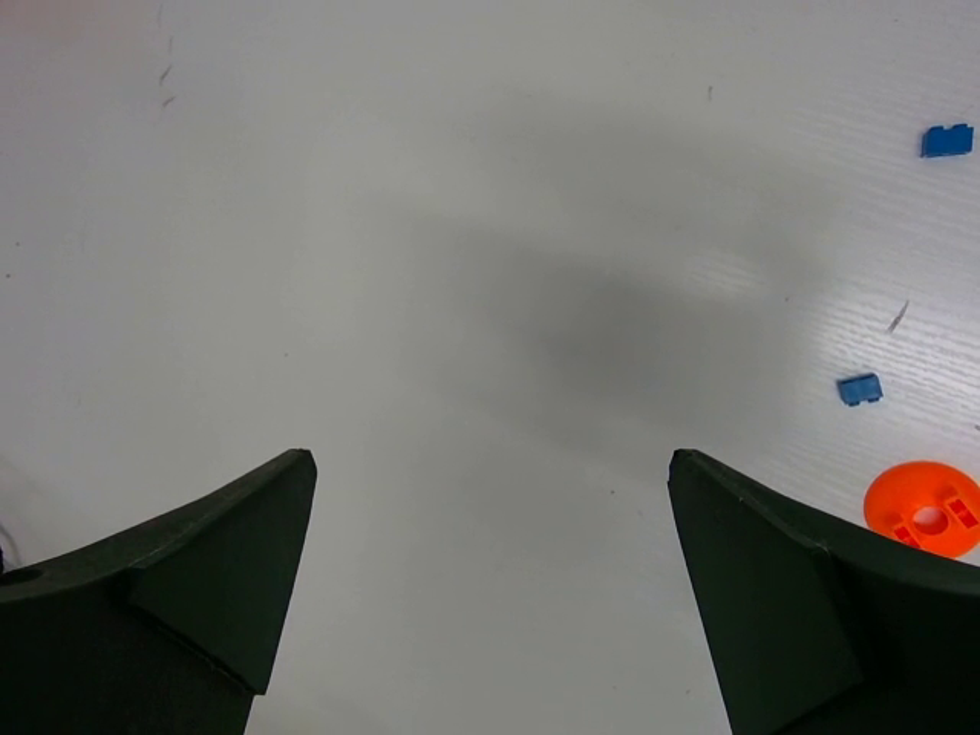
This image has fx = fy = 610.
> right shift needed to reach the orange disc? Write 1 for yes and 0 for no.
1
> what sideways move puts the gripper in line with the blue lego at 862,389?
Right by 16.7 cm.
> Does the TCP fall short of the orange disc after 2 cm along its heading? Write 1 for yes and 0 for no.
1
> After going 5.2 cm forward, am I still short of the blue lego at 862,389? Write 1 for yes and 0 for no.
1
